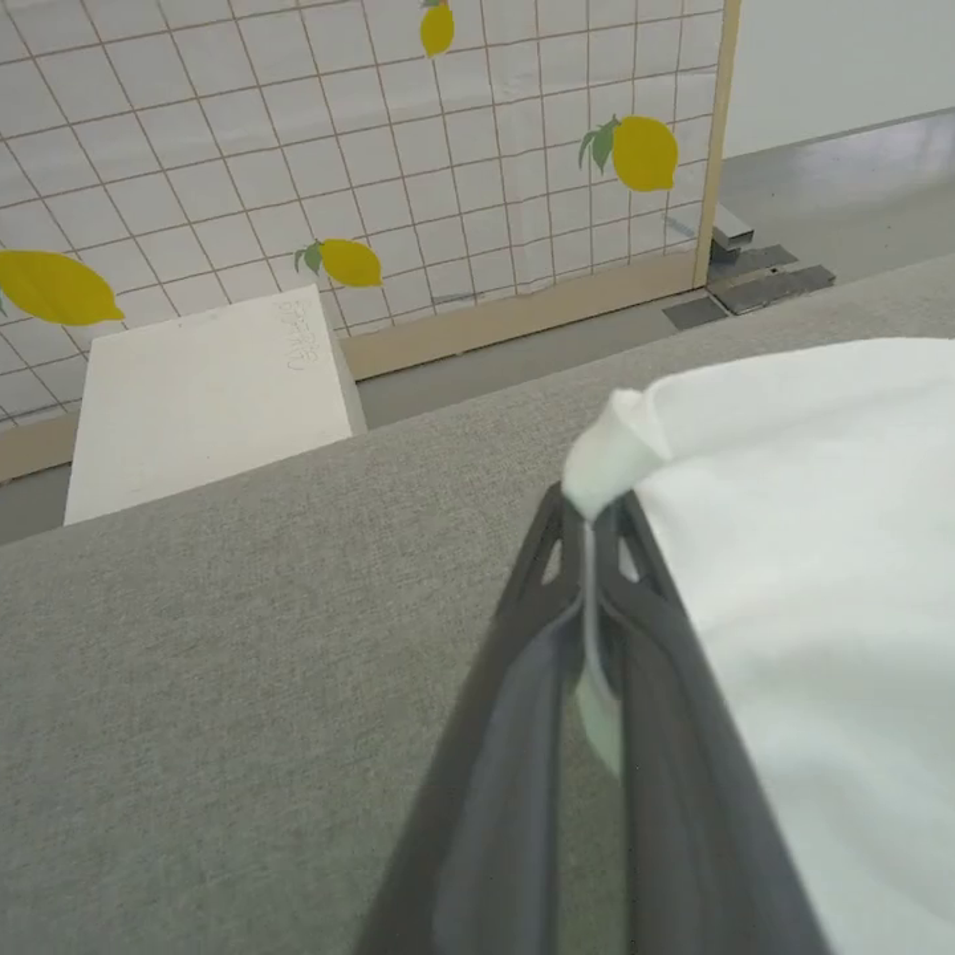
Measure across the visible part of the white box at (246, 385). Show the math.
True size ≈ 23.5 cm
Edges: (77, 433), (345, 357)
Apparent size = √((345 - 77)² + (433 - 357)²) = 279 px
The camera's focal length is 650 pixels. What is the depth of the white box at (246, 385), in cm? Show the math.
Distance from the camera = focal length × true size / apparent size = 650 × 23.5 / 279 = 54.7 cm
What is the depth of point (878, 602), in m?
0.187
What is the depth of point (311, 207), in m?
0.620
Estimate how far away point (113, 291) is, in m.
0.604
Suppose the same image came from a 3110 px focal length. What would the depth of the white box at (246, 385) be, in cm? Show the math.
Distance from the camera = focal length × true size / apparent size = 3110 × 23.5 / 279 = 262.0 cm
